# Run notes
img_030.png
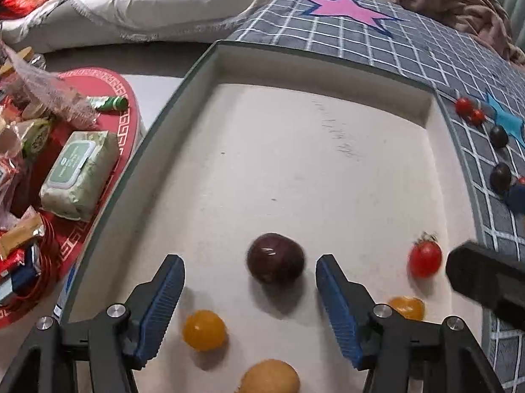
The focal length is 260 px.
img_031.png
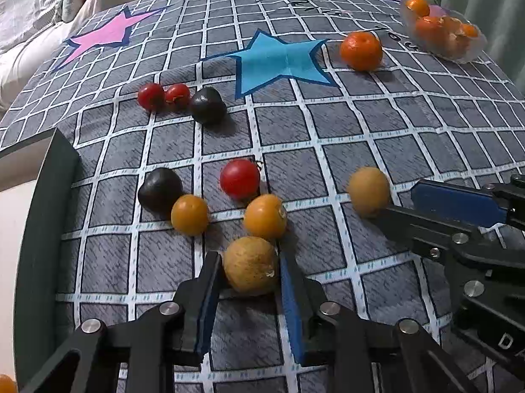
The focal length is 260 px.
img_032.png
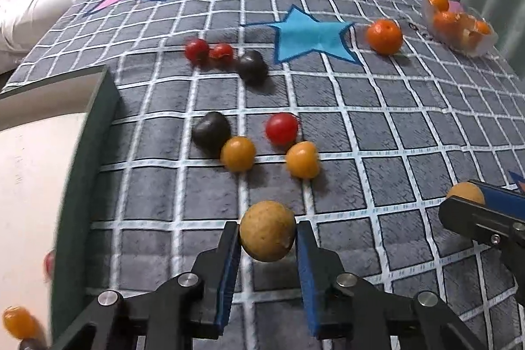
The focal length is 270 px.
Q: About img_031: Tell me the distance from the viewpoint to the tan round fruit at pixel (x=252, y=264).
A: Somewhere near 10.8 cm.
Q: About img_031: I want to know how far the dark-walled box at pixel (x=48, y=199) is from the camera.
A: Around 13.6 cm.
